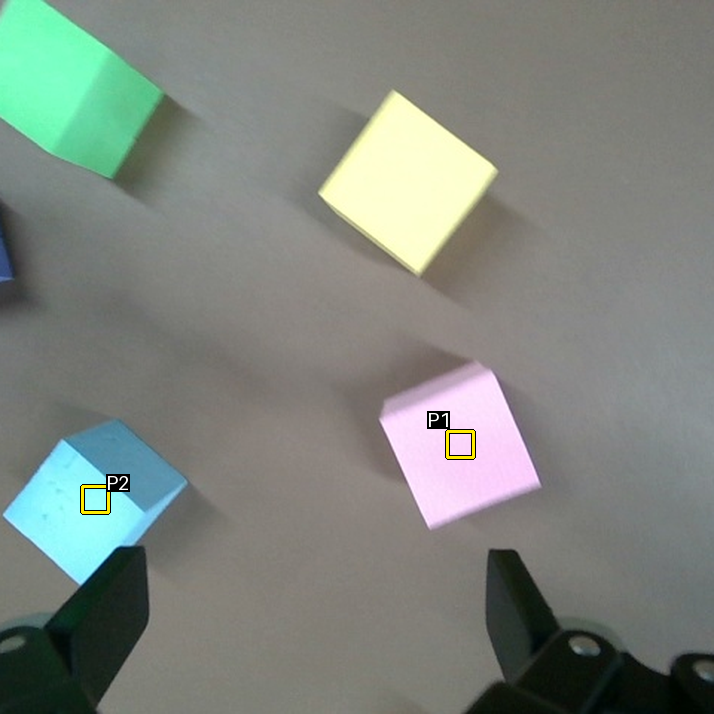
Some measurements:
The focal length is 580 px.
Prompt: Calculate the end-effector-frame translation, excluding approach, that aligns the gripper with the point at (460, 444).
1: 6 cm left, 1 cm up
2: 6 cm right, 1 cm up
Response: 2

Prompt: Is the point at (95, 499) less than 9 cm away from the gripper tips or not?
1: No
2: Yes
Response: 1

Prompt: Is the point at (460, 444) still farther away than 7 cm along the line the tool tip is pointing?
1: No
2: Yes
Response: 2

